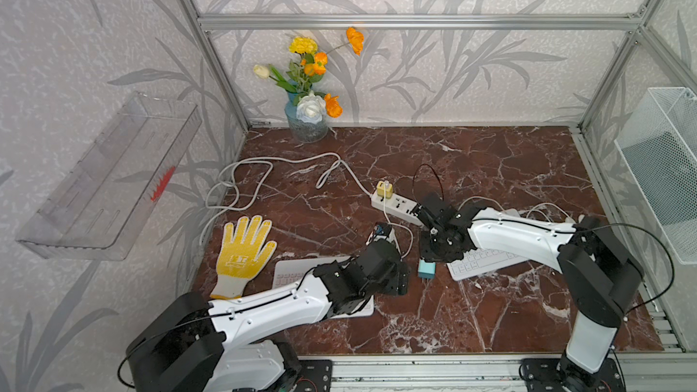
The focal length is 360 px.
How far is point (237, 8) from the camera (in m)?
0.948
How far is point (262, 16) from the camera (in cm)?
95.9
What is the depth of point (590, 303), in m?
0.487
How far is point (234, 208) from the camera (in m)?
1.017
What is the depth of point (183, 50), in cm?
93.8
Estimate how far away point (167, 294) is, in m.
0.873
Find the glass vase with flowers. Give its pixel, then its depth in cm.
(308, 111), 90.1 cm
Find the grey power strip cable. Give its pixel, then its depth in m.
(263, 159), 1.137 m
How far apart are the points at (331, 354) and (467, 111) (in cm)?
84.1
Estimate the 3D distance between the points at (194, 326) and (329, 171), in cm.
66.2
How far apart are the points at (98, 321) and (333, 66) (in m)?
0.810
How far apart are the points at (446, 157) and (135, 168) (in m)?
0.816
